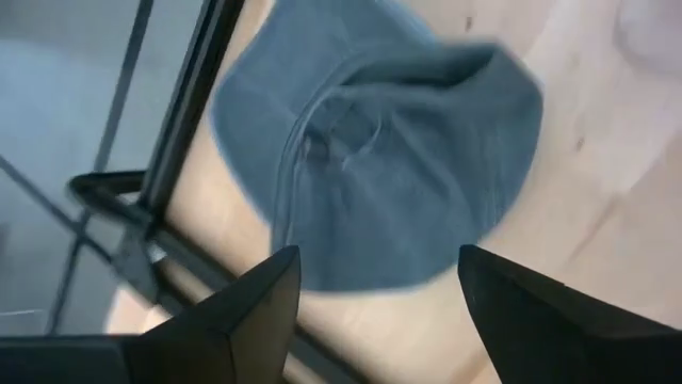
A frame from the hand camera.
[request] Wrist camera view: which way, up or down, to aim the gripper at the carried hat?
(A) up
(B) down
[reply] A
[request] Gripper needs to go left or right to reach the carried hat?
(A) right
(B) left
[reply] A
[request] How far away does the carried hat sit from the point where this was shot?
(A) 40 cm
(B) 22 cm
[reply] B
